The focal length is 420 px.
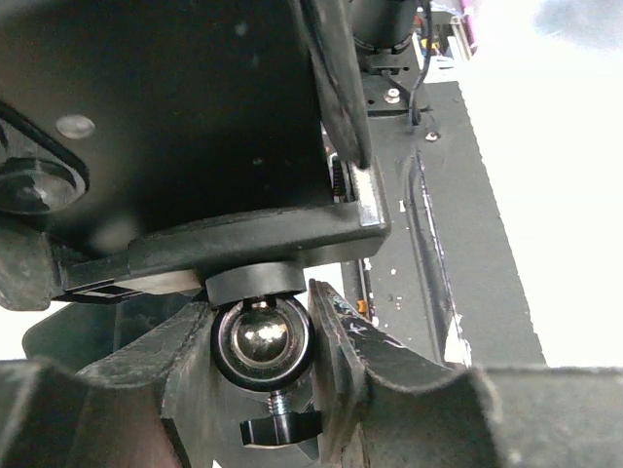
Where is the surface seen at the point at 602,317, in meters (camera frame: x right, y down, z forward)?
(0.218, 0.063, 0.330)

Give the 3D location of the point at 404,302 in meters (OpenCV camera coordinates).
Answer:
(0.070, 0.053, 0.326)

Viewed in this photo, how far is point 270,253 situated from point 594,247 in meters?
0.348

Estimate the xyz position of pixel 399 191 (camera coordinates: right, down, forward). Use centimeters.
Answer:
(7.5, -3.6, 36.7)

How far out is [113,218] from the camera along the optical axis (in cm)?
9.7

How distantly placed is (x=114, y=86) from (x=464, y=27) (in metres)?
0.475

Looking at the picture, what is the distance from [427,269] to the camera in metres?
0.338

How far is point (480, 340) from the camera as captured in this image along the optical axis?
0.314m

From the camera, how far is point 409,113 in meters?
0.396

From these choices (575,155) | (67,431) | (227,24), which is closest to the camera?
(67,431)

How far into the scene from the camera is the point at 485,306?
12.83 inches

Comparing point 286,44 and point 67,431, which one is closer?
point 67,431

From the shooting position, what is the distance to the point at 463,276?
0.335 m

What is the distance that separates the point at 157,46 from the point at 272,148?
0.032m

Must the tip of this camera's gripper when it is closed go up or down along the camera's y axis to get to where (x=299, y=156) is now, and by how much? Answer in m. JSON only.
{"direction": "up", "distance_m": 0.037}

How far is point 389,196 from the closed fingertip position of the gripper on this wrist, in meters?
0.237

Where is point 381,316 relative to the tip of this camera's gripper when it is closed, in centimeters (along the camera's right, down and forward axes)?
(6.6, 4.2, 17.1)

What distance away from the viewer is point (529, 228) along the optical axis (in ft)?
1.177

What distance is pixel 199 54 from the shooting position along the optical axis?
0.065 m

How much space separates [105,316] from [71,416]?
0.303 m

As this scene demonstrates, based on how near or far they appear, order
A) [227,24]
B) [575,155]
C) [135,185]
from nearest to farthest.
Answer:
1. [227,24]
2. [135,185]
3. [575,155]

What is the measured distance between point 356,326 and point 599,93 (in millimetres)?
456

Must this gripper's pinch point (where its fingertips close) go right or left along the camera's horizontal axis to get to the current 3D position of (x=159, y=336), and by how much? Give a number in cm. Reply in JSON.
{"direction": "left", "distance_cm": 2.0}

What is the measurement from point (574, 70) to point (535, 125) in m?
0.090

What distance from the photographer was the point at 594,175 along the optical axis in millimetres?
387

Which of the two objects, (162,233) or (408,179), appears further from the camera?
(408,179)

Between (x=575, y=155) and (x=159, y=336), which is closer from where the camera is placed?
(x=159, y=336)
